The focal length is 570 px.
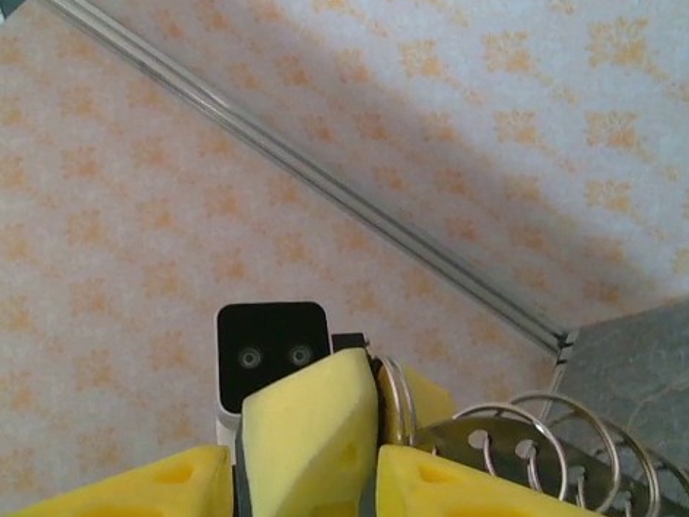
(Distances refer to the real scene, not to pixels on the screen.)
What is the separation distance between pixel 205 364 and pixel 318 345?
568 mm

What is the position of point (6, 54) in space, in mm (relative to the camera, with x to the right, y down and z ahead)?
(-476, -287, 766)

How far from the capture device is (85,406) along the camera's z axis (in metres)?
0.678

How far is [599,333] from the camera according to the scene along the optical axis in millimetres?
784

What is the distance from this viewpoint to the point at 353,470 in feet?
0.348

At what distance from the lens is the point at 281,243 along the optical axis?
2.681 ft

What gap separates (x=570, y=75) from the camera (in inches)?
20.81

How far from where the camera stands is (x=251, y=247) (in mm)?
802

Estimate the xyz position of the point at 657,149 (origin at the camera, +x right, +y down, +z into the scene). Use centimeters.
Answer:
(29.0, -10.1, 54.8)

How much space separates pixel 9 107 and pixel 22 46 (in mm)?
99

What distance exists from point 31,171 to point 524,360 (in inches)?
29.94

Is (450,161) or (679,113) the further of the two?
(450,161)

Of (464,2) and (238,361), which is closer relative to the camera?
(238,361)

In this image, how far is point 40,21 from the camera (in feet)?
2.604

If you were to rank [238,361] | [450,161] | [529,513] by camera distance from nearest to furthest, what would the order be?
[529,513]
[238,361]
[450,161]

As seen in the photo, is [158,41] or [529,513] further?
[158,41]

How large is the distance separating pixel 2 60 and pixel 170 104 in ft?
0.774

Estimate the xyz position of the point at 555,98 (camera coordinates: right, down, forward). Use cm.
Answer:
(20.1, -15.3, 55.7)

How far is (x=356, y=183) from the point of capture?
0.845 meters

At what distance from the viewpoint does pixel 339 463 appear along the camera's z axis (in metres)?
0.105

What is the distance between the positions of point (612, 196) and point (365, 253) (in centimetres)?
34.7

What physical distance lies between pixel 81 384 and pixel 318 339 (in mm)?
584

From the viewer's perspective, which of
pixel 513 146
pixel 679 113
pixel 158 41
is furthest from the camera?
pixel 158 41
